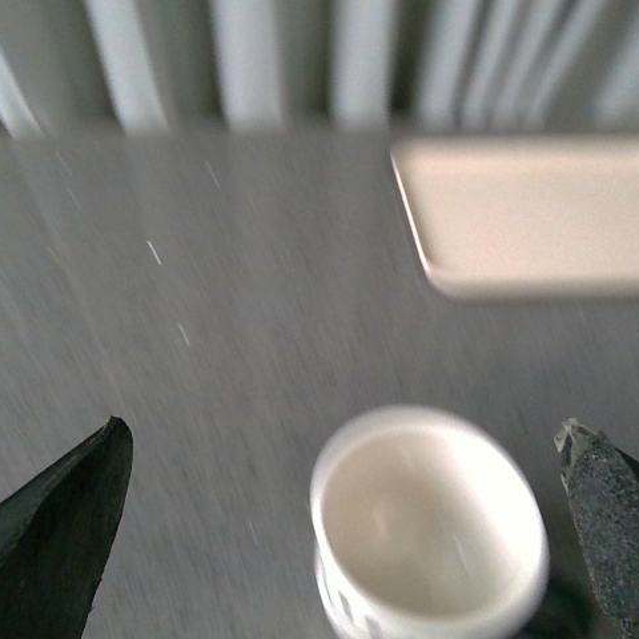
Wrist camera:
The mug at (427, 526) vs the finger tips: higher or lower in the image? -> lower
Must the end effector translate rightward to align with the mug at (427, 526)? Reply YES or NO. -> YES
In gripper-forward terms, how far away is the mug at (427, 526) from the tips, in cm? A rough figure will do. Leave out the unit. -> 12
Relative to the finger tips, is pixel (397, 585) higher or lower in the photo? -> lower
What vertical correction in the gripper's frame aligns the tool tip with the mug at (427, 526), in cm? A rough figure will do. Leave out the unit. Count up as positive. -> -17
